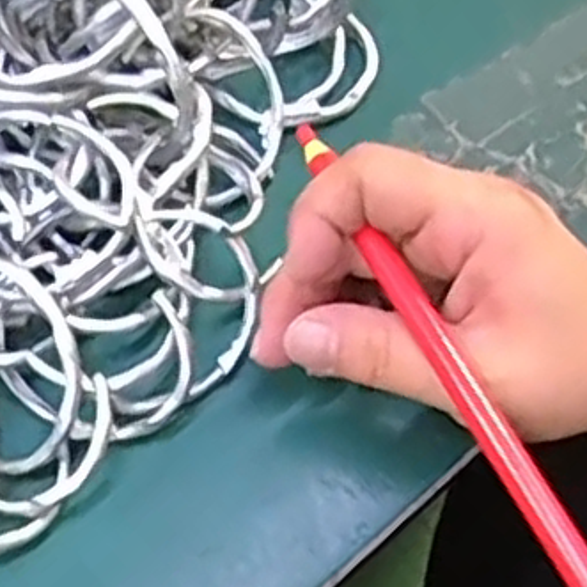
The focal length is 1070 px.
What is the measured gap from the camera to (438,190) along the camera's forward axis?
0.285m

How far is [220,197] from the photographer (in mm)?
362

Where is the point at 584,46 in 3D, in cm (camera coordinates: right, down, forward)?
(10.7, -9.1, 39.5)

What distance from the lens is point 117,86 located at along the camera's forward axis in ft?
1.165

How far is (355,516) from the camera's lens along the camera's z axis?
1.080 ft

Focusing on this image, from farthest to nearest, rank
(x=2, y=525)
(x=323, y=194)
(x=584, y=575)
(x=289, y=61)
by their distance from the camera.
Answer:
(x=289, y=61) → (x=2, y=525) → (x=323, y=194) → (x=584, y=575)

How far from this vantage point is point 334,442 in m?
0.341

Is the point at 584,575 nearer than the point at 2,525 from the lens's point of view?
Yes

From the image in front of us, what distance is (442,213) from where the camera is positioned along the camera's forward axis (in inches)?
11.22

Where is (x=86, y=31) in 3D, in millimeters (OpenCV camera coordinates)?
(-68, -85, 346)

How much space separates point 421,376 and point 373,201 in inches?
1.91

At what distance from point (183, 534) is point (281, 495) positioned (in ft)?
0.105

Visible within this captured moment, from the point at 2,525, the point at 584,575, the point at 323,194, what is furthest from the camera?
the point at 2,525

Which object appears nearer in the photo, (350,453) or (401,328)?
(401,328)

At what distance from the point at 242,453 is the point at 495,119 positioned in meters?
0.153

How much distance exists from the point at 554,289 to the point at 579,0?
0.552ft

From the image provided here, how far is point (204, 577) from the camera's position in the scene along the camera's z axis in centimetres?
32.3

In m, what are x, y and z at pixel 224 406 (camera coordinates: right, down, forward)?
(-0.022, 0.036, 0.345)

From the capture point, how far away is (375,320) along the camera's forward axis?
0.291 metres

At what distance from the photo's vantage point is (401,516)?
330mm

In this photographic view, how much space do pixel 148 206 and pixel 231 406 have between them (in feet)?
0.228

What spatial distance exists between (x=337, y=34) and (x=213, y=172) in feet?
0.253

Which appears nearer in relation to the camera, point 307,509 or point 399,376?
point 399,376
